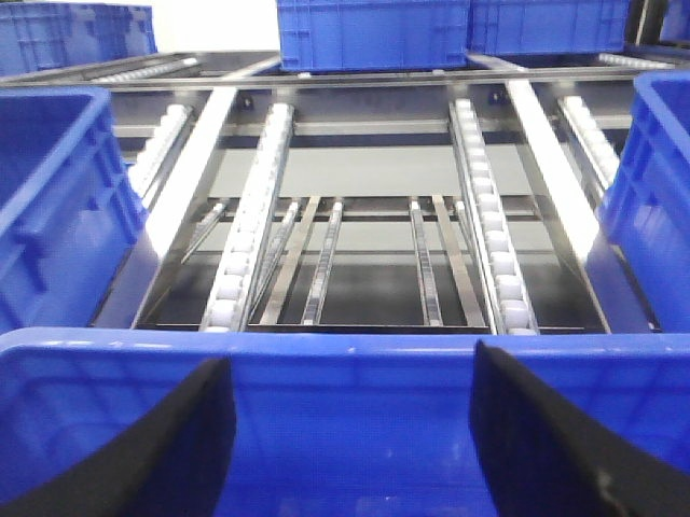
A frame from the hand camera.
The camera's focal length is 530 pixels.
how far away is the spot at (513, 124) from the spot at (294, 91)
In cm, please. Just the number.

36.3

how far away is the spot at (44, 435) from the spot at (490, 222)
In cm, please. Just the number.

49.0

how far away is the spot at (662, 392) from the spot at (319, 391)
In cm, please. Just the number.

19.3

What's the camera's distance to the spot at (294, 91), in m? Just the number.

0.902

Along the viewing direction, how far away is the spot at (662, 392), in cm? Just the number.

30.0

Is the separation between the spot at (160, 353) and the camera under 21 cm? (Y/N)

N

